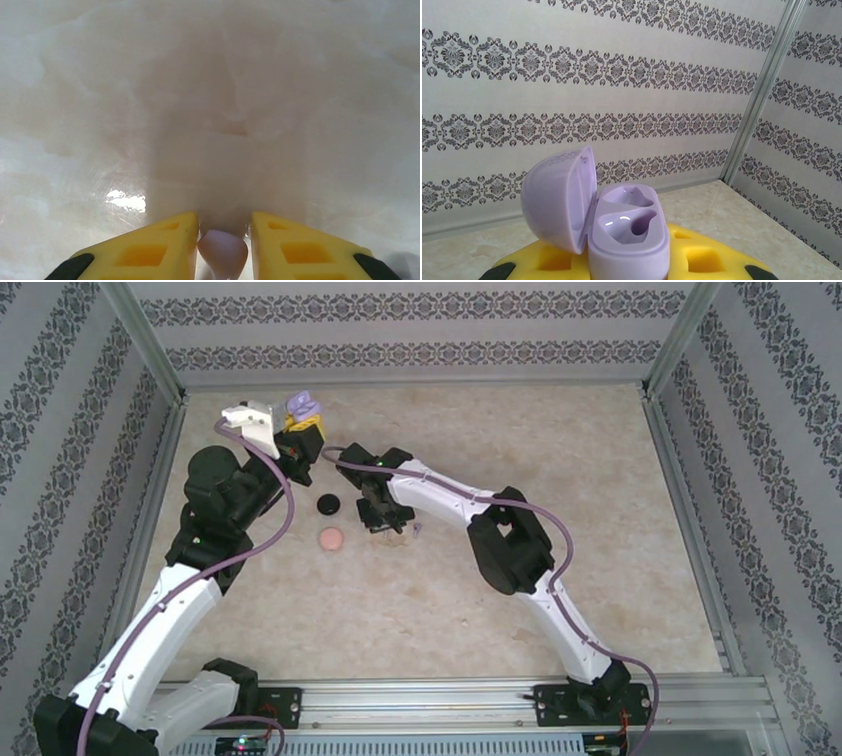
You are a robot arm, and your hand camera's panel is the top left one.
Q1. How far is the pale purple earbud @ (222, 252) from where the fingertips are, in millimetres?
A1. 11 millimetres

